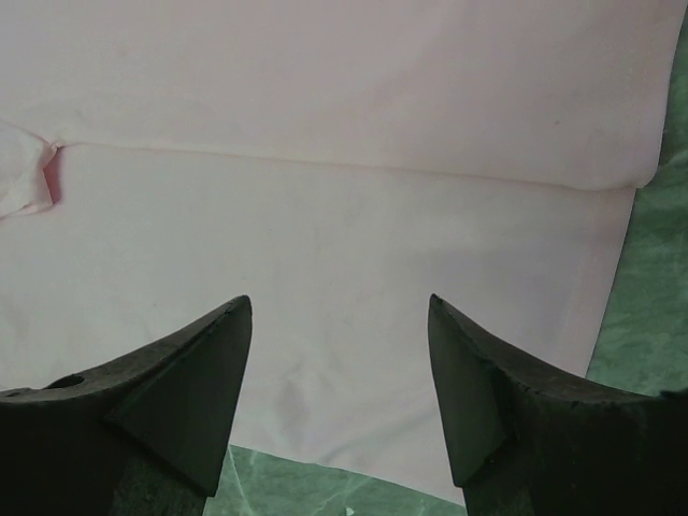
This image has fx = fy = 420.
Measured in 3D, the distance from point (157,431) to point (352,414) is 225 mm.
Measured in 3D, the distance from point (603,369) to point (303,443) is 204 mm.
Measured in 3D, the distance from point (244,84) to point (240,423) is 239 mm.
